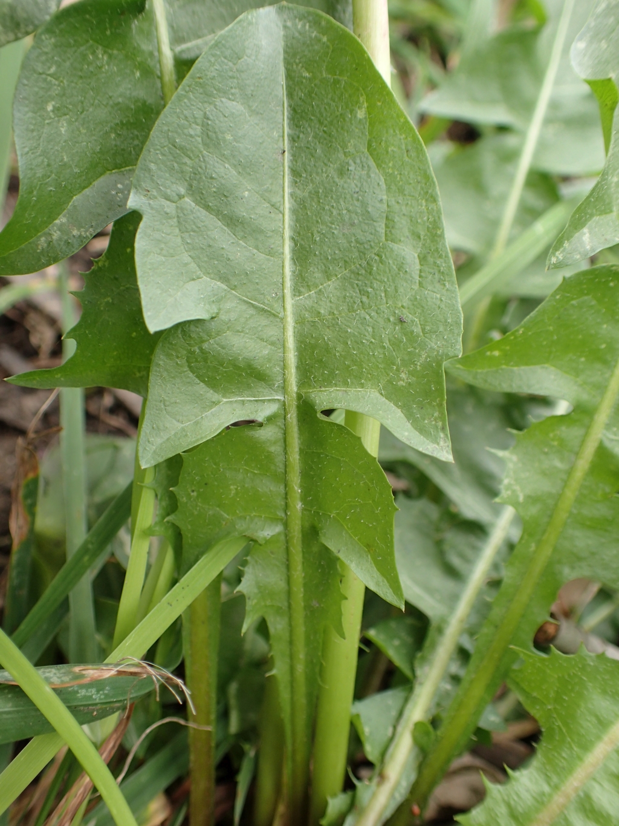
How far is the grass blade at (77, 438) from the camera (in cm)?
19.9
